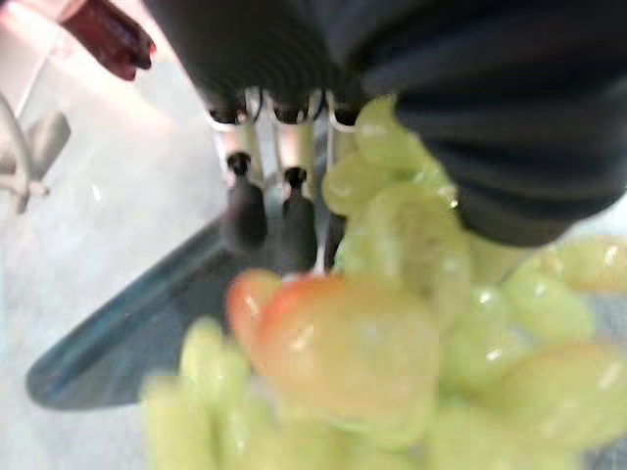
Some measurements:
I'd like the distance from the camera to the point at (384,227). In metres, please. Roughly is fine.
0.08 metres.
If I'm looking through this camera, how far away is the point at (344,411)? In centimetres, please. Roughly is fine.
7 centimetres from the camera.
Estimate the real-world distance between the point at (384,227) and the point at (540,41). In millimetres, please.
They're about 46 millimetres apart.
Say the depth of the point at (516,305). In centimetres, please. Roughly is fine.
That's 9 centimetres.
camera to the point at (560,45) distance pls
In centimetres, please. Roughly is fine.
It's 4 centimetres away.
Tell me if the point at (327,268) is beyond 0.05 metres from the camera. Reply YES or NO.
YES
